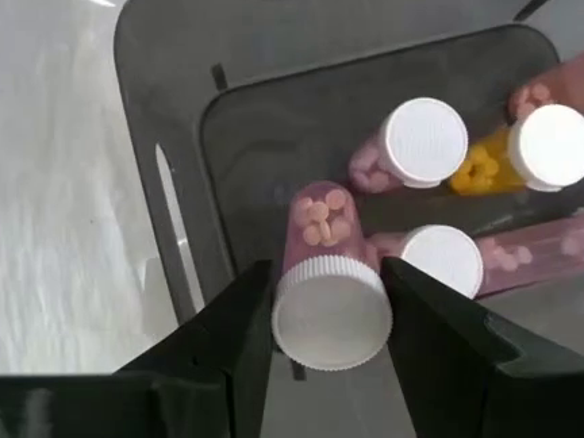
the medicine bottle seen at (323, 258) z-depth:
4 inches.
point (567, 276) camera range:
8 inches.
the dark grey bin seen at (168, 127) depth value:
7 inches.
